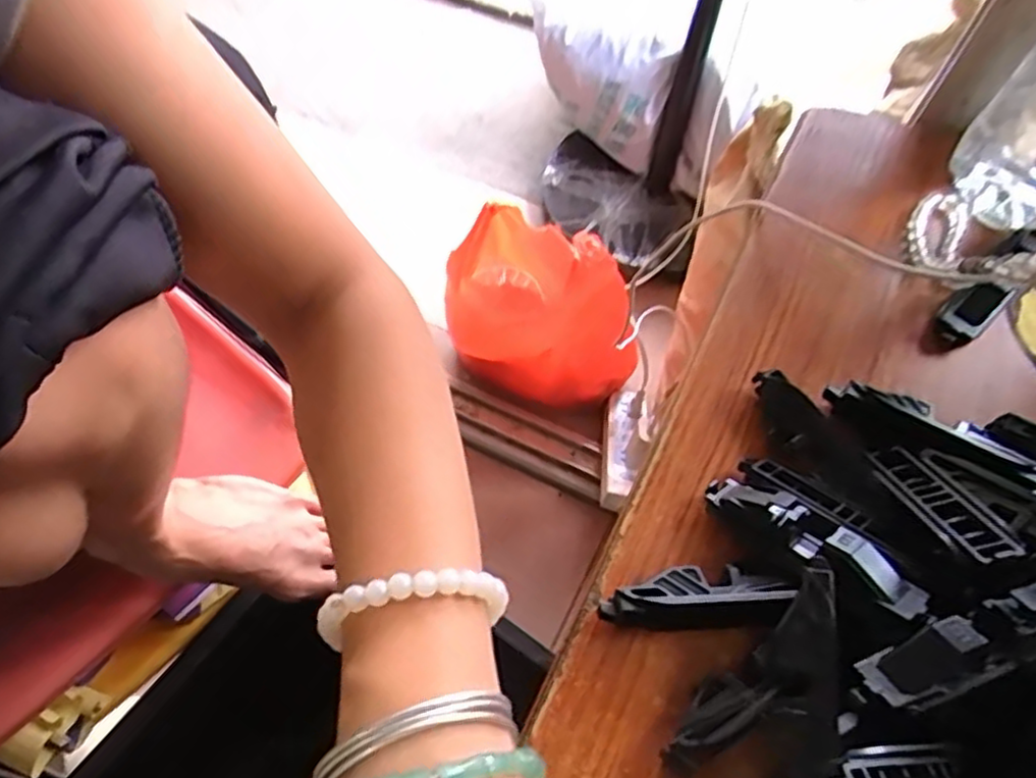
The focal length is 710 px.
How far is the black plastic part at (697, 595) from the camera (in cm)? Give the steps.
Endpoints: (599, 602), (791, 601)
Real span ≈ 6.9 cm
Apparent span = √((791 - 599)² + (602 - 601)²) = 192 px
Depth = focal length · real span / apparent span = 710 · 6.9 / 192 = 25.5 cm
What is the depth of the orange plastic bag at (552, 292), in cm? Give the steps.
Endpoints: (517, 207), (517, 395)
Real span ≈ 24.1 cm
Apparent span = 395 - 207 = 188 px
Depth = focal length · real span / apparent span = 710 · 24.1 / 188 = 91.0 cm
